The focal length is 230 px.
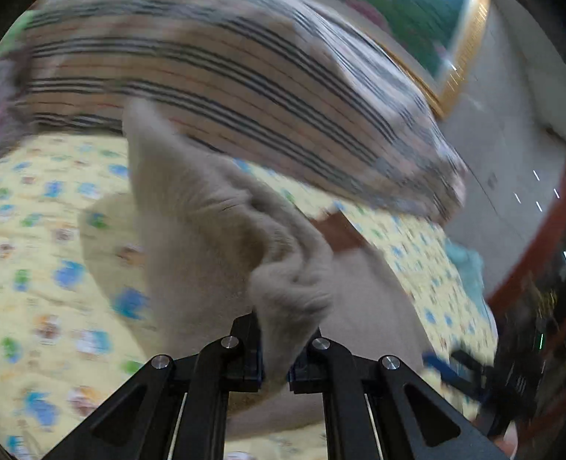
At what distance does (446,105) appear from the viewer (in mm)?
612

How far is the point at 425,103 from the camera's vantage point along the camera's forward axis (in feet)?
1.548

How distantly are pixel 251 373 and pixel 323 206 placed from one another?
1.303 ft

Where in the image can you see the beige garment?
(221,228)

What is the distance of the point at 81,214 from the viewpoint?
17.9cm

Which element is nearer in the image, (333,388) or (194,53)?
(333,388)

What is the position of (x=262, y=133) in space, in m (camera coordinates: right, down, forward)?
(-0.036, -0.172, 0.379)

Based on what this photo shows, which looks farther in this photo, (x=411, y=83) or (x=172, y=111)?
(x=411, y=83)

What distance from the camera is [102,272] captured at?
0.497ft

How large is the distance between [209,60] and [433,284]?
2.034ft

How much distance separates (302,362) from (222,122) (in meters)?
0.373

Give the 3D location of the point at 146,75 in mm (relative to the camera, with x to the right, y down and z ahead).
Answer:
(-210, -248, 248)

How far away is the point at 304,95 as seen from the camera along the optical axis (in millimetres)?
348

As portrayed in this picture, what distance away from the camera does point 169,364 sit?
6.0cm

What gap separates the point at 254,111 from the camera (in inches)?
13.77

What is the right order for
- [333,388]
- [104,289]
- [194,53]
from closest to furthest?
[333,388]
[104,289]
[194,53]

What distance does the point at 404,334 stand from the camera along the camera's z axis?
0.251 meters

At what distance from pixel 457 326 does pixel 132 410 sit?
53.8cm
